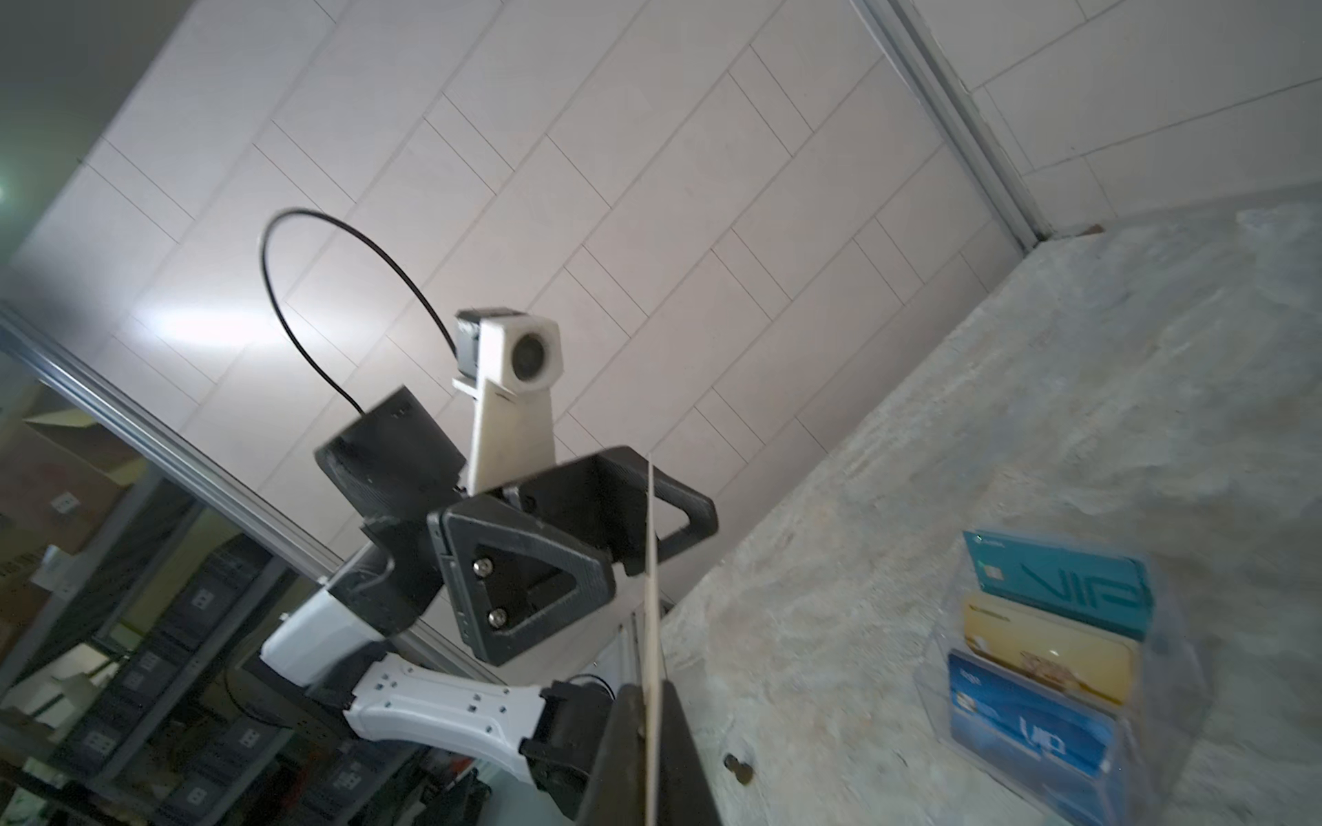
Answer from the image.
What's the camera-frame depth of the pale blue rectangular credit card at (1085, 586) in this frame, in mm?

258 millimetres

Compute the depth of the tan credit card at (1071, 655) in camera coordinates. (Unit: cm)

25.0 centimetres

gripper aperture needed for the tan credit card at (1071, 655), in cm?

3.7 centimetres

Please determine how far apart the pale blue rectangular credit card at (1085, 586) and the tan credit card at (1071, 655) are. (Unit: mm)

36 millimetres

